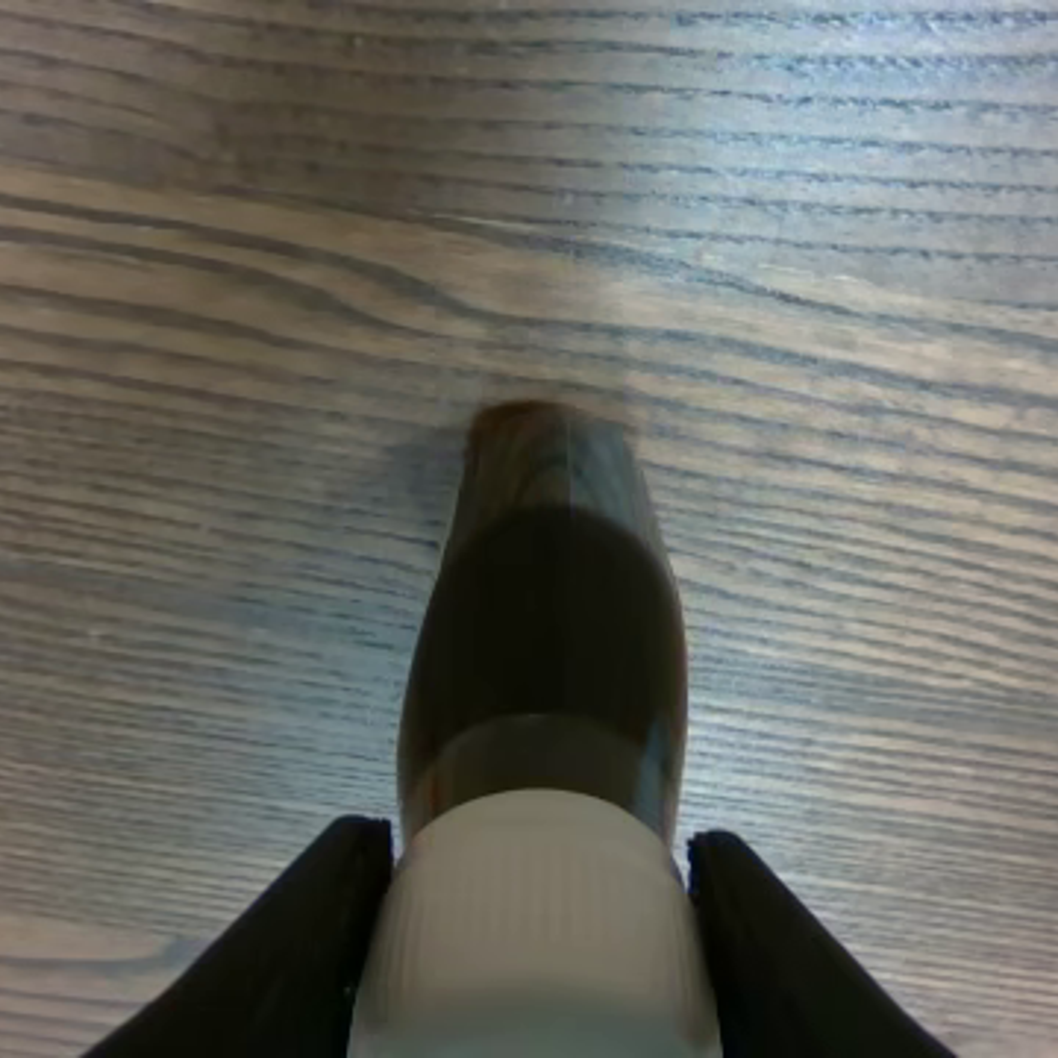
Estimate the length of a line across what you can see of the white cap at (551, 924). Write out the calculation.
True span ≈ 2.5 cm
Opposite edges: (380, 924), (692, 924)
Apparent span = 692 − 380 = 312 px
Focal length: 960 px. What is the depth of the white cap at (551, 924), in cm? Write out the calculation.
Depth = focal length × true span / apparent span = 960 × 2.5 / 312 = 7.7 cm
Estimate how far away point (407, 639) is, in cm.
18.3
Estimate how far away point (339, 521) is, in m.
0.174
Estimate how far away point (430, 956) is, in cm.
7.2
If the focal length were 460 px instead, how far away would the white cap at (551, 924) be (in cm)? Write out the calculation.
Depth = focal length × true span / apparent span = 460 × 2.5 / 312 = 3.7 cm
